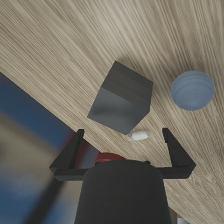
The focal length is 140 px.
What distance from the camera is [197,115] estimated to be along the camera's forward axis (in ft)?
0.626

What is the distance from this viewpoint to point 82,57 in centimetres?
17.9

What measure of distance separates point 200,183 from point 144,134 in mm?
245

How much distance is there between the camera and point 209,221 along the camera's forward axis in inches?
22.88

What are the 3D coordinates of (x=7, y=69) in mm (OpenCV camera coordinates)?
(-156, -65, 231)

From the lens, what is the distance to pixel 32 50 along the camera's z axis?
7.59 inches

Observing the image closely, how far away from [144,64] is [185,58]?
0.149 feet

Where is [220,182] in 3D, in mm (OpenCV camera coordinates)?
(260, 170, 312)

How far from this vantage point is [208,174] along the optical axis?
29.8 cm

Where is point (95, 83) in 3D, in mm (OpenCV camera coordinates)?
(-22, -41, 202)

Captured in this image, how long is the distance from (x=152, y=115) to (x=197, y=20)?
131 millimetres

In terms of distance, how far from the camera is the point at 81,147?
1.436ft

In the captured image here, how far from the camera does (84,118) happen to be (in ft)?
0.888

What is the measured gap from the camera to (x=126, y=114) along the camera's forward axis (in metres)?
0.150

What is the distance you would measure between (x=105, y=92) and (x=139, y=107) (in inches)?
1.43

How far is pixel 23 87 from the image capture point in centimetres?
25.4
